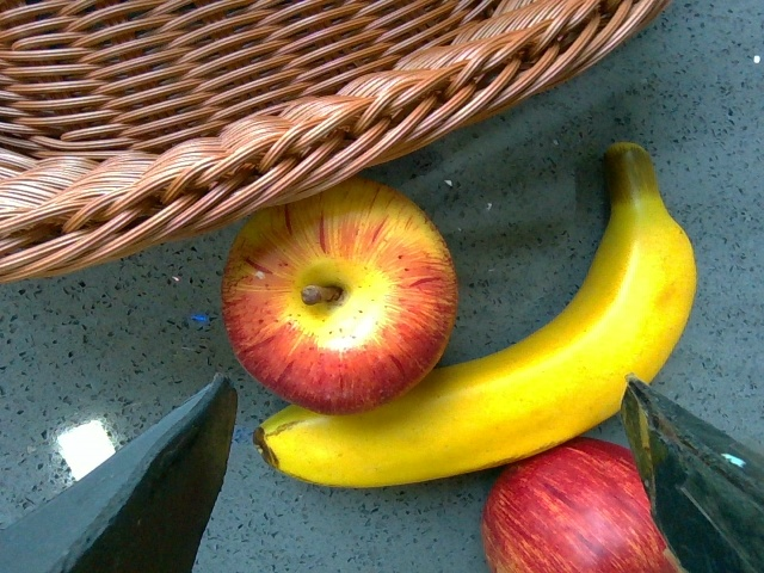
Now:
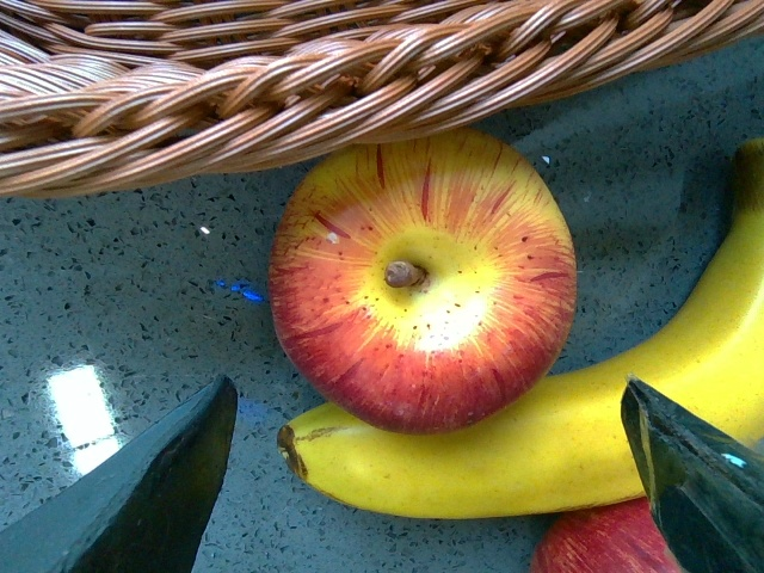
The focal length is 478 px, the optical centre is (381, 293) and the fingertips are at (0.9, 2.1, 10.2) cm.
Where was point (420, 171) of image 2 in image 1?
[316, 218]
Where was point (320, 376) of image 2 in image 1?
[266, 378]
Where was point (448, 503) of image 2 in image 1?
[392, 470]
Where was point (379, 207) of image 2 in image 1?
[289, 248]
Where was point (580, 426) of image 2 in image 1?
[492, 395]
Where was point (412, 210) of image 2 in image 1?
[314, 247]
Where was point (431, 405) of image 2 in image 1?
[349, 388]
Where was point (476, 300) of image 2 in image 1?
[373, 306]
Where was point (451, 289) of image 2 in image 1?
[356, 300]
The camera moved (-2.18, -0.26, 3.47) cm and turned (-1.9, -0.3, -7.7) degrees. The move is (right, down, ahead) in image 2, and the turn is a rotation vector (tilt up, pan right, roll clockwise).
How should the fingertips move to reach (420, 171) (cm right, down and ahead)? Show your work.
Match in image 1: (316, 218)
Lens distortion: small
With the camera's turn undone = (316, 218) rotated by (1.9, 0.3, 7.7) degrees = (330, 194)
Shift in x = 330 - 420 = -90 px
Pixels from centre = 330 - 381 = -51 px
Depth = (focal length · move right - pixels from centre · move ahead) / shift = (478 · (-2.18) - (-51) · 3.47) / (-90) = (-1042.04 - (-176.97)) / (-90) = -865.07 / (-90) = 9.6 cm
Right of the camera = (x - centre x) · depth / focal length = (420 - 381) · 9.6 / 478 = 0.8 cm
Down from the camera = (y - centre y) · depth / focal length = (171 - 293) · 9.6 / 478 = -2.5 cm
From the fingertips = (right, down, depth) - fingertips = (0.8, -2.5, 9.6) - (0.9, 2.1, 10.2) = (-0.1, -4.6, -0.6) cm
Between the fingers? no
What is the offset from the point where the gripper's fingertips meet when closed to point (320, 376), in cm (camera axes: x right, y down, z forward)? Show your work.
Match in image 1: (266, 378)
Lens distortion: small
With the camera's turn undone = (266, 378) rotated by (1.9, 0.3, 7.7) degrees = (260, 346)
Shift in x = 260 - 320 = -60 px
Pixels from centre = 260 - 381 = -121 px
Depth = (focal length · move right - pixels from centre · move ahead) / shift = (478 · (-2.18) - (-121) · 3.47) / (-60) = (-1042.04 - (-419.87)) / (-60) = -622.17 / (-60) = 10.4 cm
Right of the camera = (x - centre x) · depth / focal length = (320 - 381) · 10.4 / 478 = -1.3 cm
Down from the camera = (y - centre y) · depth / focal length = (376 - 293) · 10.4 / 478 = 1.8 cm
From the fingertips = (right, down, depth) - fingertips = (-1.3, 1.8, 10.4) - (0.9, 2.1, 10.2) = (-2.2, -0.3, 0.2) cm
Between the fingers? maybe
